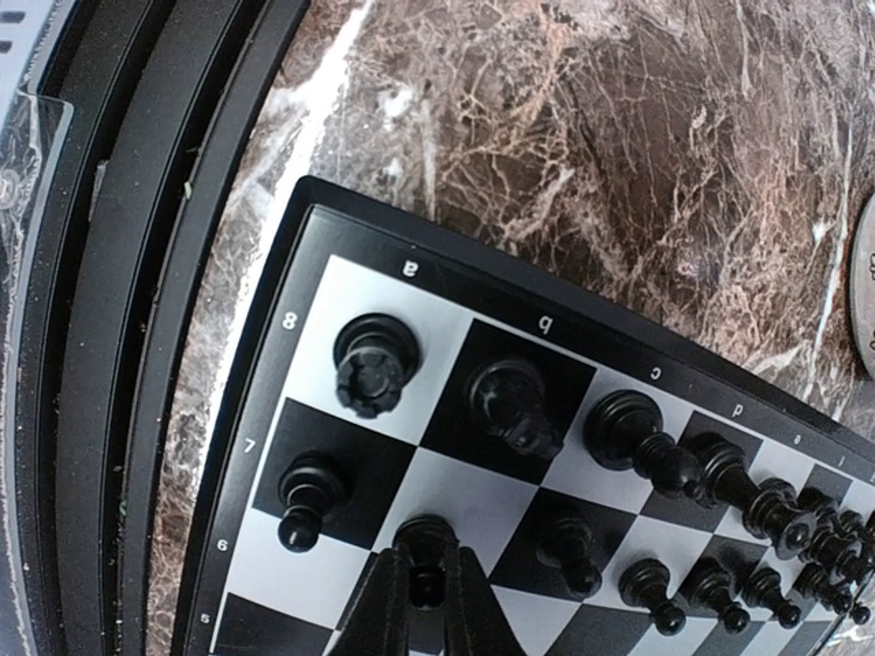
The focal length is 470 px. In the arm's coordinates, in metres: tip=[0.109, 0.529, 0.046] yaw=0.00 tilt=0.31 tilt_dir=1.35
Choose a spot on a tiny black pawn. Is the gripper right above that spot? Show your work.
Tiny black pawn: pixel (566, 536)
Spot straight below the gripper: (426, 566)
Gap right in the image ≈ 0.034 m
Gap up in the image ≈ 0.002 m
Image right, in the arm's axes = (cos(yaw), sin(yaw)) = (cos(0.00), sin(0.00)) = (1.000, 0.000)
Image up, in the arm's axes = (-sin(yaw), cos(yaw)) = (0.000, 1.000)
Move = gap right × image right + gap up × image up = 0.034 × (1.000, 0.000) + 0.002 × (0.000, 1.000) = (0.034, 0.002) m
New position = tip + move = (0.109, 0.529) + (0.034, 0.002) = (0.143, 0.531) m
Distance to move = √(0.034² + 0.002²) = 0.034 m
Lined up (within 0.02 m)? 0.034 ≥ 0.02, so no
